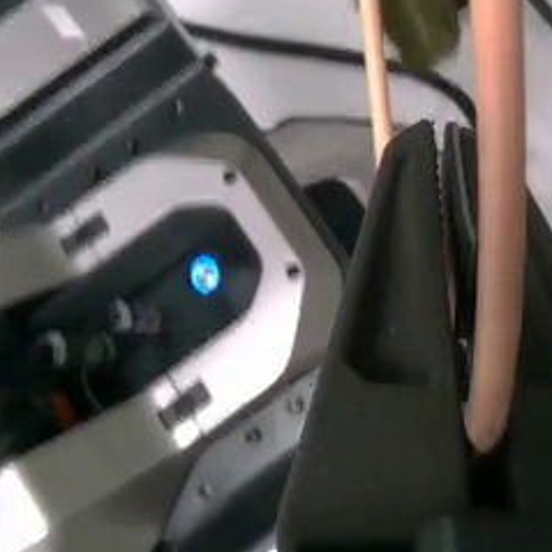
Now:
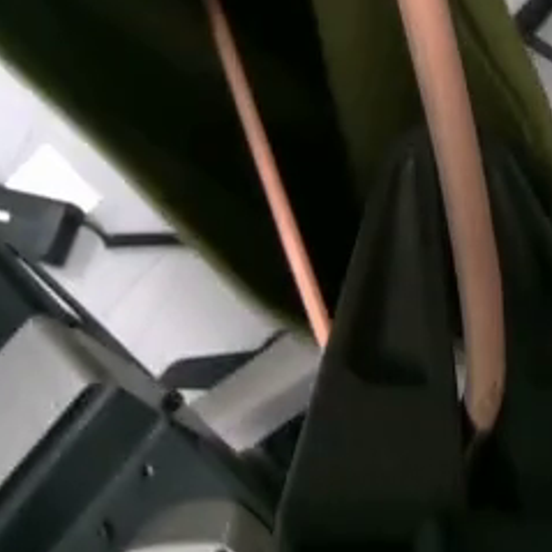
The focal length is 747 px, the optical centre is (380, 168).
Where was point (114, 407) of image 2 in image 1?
[160, 45]
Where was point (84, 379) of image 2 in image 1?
[139, 9]
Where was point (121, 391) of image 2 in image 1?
[170, 30]
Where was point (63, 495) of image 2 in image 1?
[100, 105]
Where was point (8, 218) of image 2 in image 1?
out of view
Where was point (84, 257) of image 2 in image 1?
hidden
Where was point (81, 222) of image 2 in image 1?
out of view
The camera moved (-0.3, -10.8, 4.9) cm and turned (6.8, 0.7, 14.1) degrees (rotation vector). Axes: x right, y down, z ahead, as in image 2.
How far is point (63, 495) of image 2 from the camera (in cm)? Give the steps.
Same point in image 1: (100, 105)
Lens distortion: small
Without the rotation = (100, 105) rotated by (-6.8, -0.7, -14.1) degrees = (93, 265)
Shift in y = 265 - 495 = -230 px
Pixels from centre = 265 - 168 = 97 px
Depth = (focal length * move down - pixels from centre * move ahead) / shift = (747 * (-10.8) - 97 * 4.9) / (-230) = (-8067.6 - 475.3) / (-230) = -8542.9 / (-230) = 37.1 cm
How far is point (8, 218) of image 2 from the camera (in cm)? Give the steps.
Same point in image 1: out of view, so can't triangulate
Estimated depth ~ 110.8 cm
